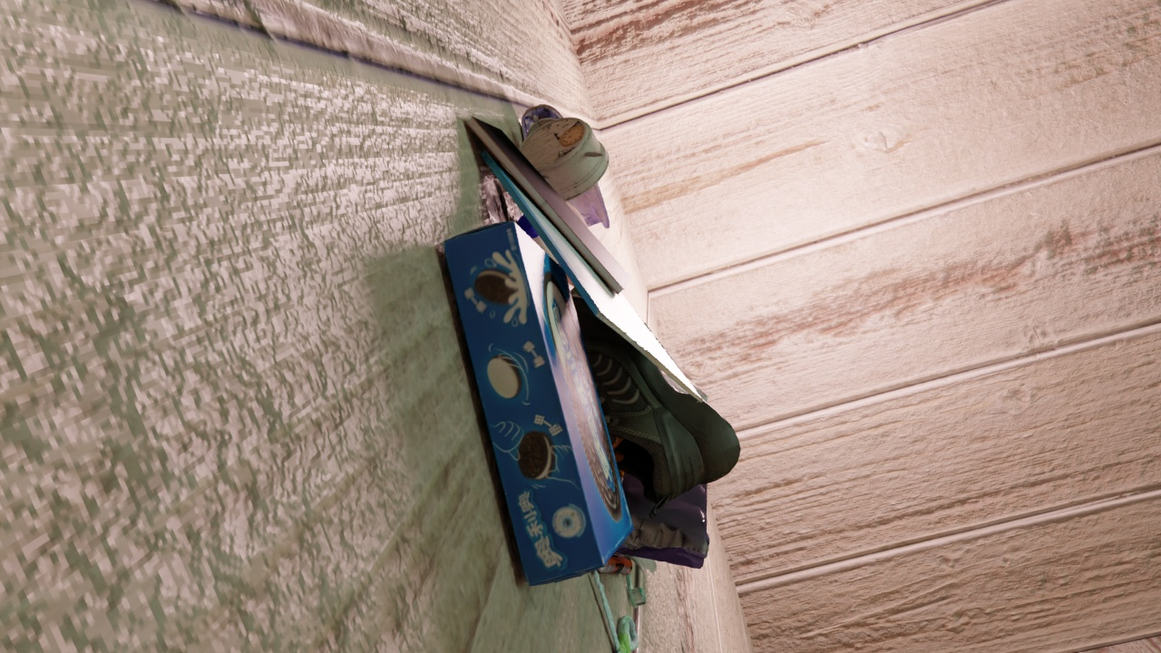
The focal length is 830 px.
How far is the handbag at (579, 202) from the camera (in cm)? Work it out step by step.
Edges: (532, 106), (594, 225)
Real span ≈ 17.9 cm
Span in the image = sqrt((594 - 532)^2 + (225 - 106)^2) = 134 px
Distance = focal length * real span / span in the image = 830 * 17.9 / 134 = 110.9 cm
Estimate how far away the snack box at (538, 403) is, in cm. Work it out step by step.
Edges: (494, 224), (584, 574)
Real span ≈ 27.3 cm
Span in the image = sqrt((584 - 494)^2 + (574 - 224)^2) = 361 px
Distance = focal length * real span / span in the image = 830 * 27.3 / 361 = 62.8 cm
